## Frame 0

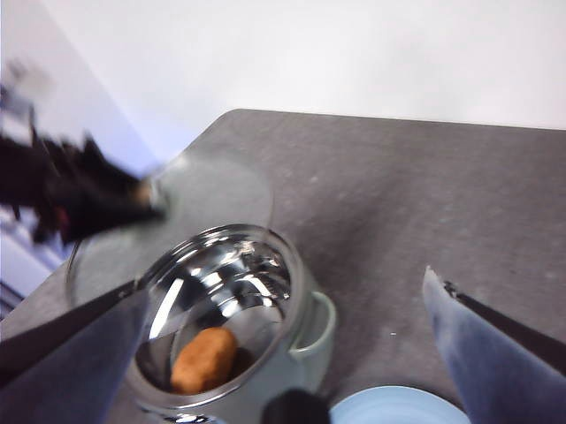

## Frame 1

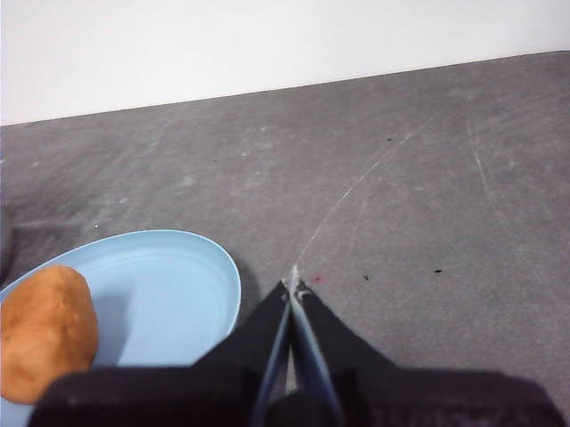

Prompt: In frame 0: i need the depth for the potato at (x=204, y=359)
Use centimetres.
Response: 44.7 centimetres.

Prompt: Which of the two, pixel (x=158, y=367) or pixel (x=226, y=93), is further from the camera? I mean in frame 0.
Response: I think pixel (x=226, y=93).

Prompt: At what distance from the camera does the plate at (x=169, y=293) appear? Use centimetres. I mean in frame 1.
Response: I'd estimate 31.6 centimetres.

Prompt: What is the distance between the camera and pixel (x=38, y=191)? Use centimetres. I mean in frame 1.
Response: It's about 51.8 centimetres away.

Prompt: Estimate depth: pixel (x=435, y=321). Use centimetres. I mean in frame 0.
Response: Roughly 12.3 centimetres from the viewpoint.

